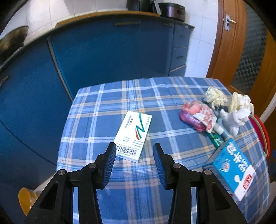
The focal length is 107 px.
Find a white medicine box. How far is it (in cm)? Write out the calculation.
Position in the image: (133, 136)
Opposite edges: (118, 131), (145, 139)
Size in pixels = sqrt((145 - 118)^2 + (139 - 131)^2) = 28 px
True size ≈ 4.9 cm
Distance from the camera = focal length * true size / size in pixels = 107 * 4.9 / 28 = 18.7 cm
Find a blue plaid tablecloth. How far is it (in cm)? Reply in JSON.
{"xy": [103, 120], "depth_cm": 22.1}
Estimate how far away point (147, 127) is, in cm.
18.6
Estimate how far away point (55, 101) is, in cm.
37.0
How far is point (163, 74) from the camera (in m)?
0.874
